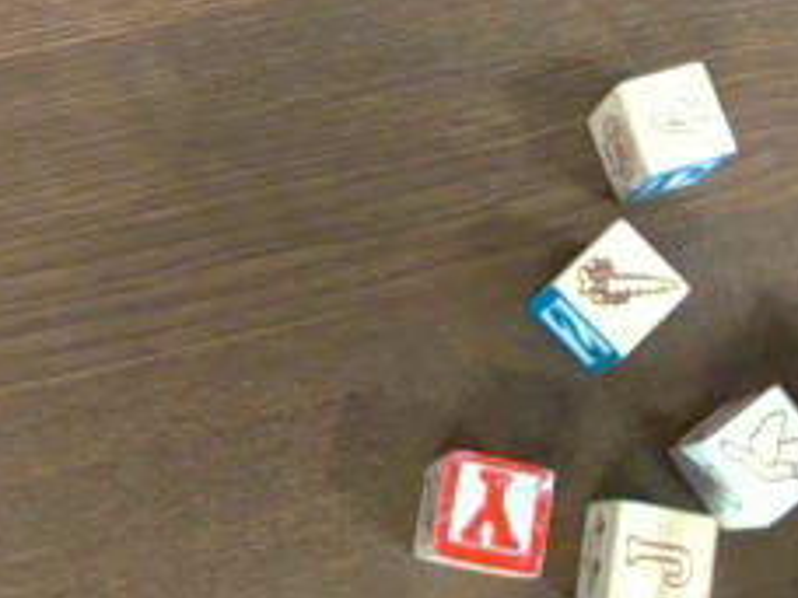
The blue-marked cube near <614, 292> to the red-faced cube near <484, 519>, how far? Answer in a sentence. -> As the crow flies, the blue-marked cube near <614, 292> to the red-faced cube near <484, 519> is 7.7 cm.
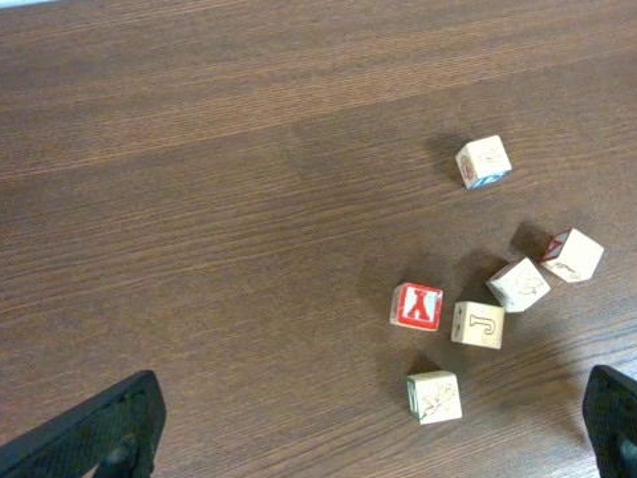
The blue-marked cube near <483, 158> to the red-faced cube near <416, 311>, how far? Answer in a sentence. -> As the crow flies, the blue-marked cube near <483, 158> to the red-faced cube near <416, 311> is 13.4 cm.
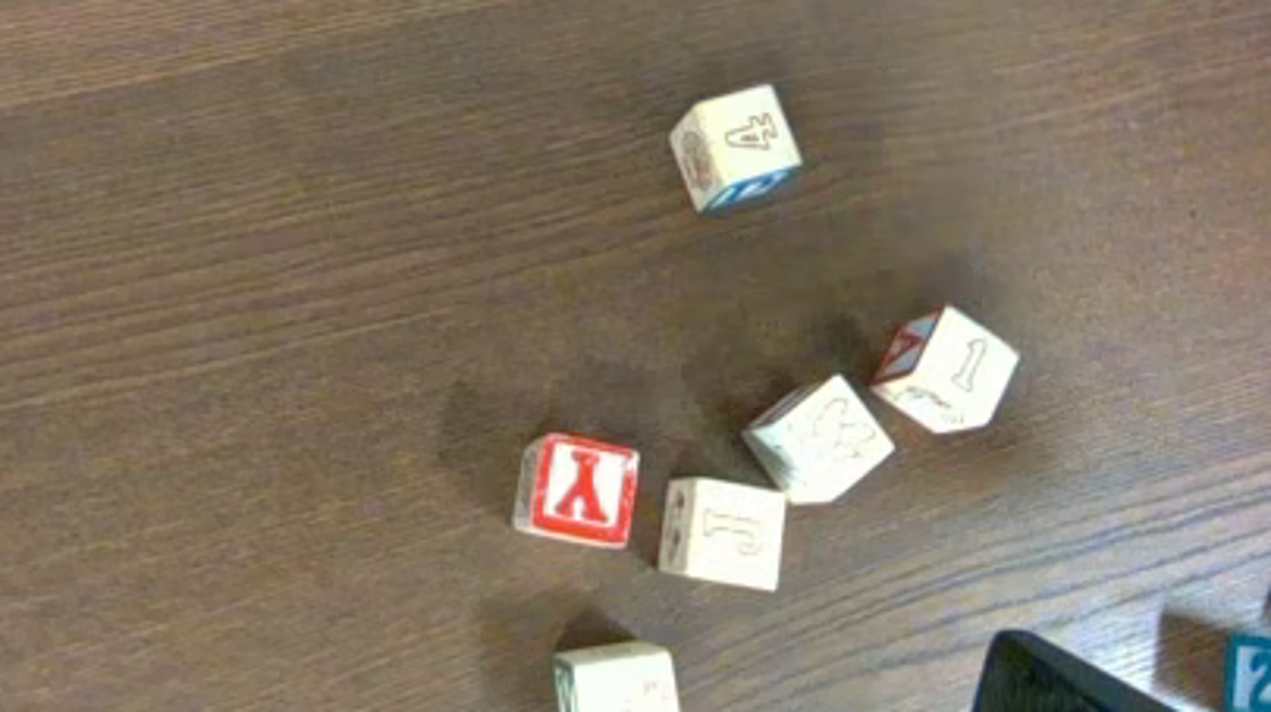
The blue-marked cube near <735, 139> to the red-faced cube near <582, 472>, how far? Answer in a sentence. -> As the crow flies, the blue-marked cube near <735, 139> to the red-faced cube near <582, 472> is 12.5 cm.
